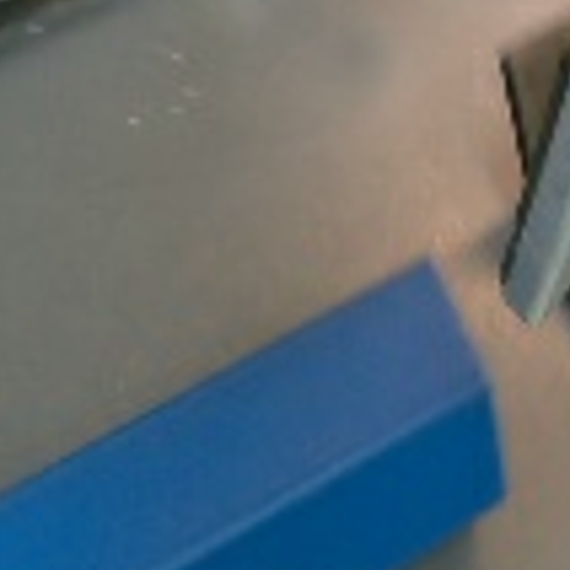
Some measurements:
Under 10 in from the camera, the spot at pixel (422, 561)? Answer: Yes
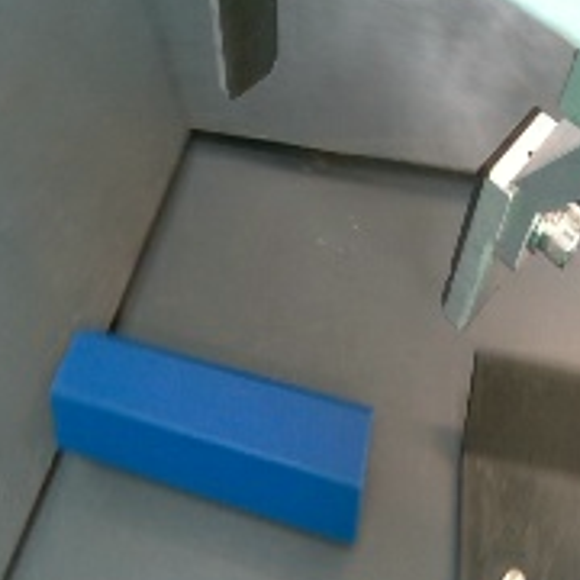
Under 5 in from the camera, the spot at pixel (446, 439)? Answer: No
